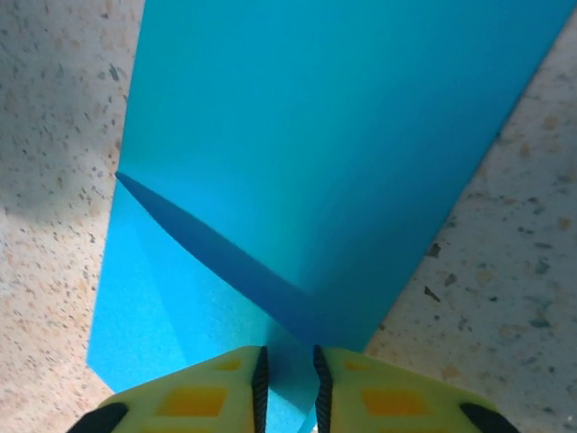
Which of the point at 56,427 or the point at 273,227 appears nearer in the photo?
the point at 273,227

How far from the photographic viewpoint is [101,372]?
0.16m

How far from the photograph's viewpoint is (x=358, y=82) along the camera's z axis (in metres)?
0.08

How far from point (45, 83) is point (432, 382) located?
0.493 feet

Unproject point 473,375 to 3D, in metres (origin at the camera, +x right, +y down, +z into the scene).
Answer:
(0.041, 0.036, 0.083)

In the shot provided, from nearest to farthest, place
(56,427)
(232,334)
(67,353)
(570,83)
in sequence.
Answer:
1. (570,83)
2. (232,334)
3. (67,353)
4. (56,427)

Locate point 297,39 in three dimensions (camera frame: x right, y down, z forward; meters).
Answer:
(0.002, -0.040, 0.085)

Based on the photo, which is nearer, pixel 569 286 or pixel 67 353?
pixel 569 286

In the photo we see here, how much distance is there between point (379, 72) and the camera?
0.255ft

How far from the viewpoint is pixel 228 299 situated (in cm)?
10.9

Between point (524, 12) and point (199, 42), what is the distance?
0.07 metres

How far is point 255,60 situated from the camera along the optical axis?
9.0cm

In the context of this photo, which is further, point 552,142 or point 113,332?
point 113,332

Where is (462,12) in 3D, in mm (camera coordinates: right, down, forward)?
(32, -37, 69)

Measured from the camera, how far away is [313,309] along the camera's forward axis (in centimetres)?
9.7

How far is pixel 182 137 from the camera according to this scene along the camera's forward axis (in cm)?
10.6

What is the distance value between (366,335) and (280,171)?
4.6 cm

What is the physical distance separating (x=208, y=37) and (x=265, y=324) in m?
0.08

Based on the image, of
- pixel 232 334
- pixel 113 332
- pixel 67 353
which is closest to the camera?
pixel 232 334

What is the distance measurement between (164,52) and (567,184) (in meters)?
0.10

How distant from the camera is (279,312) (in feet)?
0.33

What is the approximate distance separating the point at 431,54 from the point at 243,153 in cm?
4.8

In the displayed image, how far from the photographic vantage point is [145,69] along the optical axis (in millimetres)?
108
